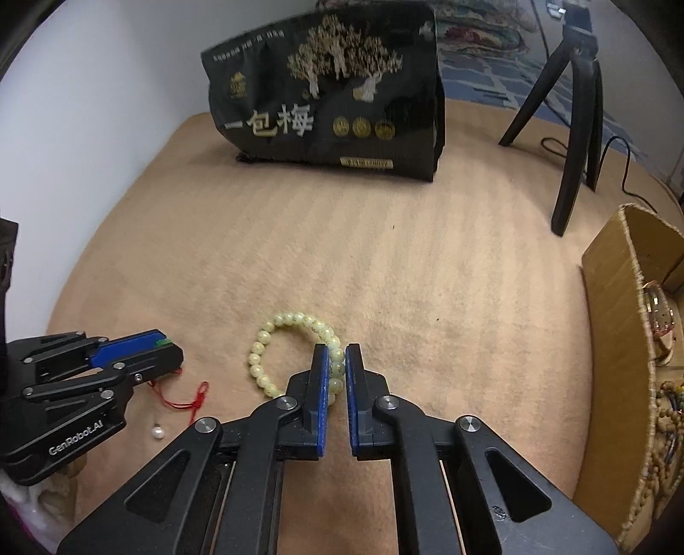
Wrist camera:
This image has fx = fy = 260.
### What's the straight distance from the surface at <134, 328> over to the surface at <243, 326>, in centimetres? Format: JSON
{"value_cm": 11.8}

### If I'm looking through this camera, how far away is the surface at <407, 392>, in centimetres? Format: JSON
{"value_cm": 12.2}

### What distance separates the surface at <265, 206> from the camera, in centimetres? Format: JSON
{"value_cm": 21.6}

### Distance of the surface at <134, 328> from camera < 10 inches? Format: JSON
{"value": true}

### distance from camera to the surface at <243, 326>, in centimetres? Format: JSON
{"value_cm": 16.0}

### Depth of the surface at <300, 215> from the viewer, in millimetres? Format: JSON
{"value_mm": 201}

